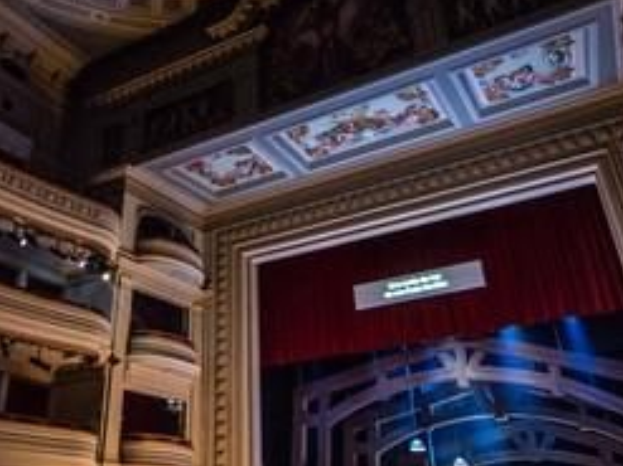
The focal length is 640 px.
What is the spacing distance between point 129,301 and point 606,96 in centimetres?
986

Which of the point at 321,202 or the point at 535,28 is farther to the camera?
the point at 321,202

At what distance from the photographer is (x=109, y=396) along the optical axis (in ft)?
39.7

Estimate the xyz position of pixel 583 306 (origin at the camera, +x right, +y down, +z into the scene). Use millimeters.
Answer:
(4482, 1156, 11391)

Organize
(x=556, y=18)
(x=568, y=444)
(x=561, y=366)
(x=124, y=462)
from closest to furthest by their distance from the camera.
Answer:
(x=556, y=18) < (x=124, y=462) < (x=561, y=366) < (x=568, y=444)

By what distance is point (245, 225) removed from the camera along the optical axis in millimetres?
14788

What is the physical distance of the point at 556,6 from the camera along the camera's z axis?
396 inches

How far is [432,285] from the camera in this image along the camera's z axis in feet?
41.7

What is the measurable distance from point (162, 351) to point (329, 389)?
4370 millimetres

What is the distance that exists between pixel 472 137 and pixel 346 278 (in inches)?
151

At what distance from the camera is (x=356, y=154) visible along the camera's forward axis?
1334 cm

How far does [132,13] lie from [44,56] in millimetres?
2522

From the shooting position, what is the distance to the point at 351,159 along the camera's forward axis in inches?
531

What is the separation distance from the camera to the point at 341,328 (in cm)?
1341

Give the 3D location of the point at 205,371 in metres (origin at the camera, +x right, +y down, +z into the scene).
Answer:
(-2.34, 2.91, 13.77)

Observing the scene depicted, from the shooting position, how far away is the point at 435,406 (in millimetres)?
16714

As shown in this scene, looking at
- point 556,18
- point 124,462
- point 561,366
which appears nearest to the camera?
point 556,18

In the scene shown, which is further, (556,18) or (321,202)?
(321,202)

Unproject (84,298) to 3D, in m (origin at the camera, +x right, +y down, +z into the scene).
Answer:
(-4.83, 1.35, 13.12)

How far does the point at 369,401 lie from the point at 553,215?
6.08 m

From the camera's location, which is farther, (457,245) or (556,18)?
(457,245)

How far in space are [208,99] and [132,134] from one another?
6.86ft

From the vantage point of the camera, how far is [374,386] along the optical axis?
1536 centimetres
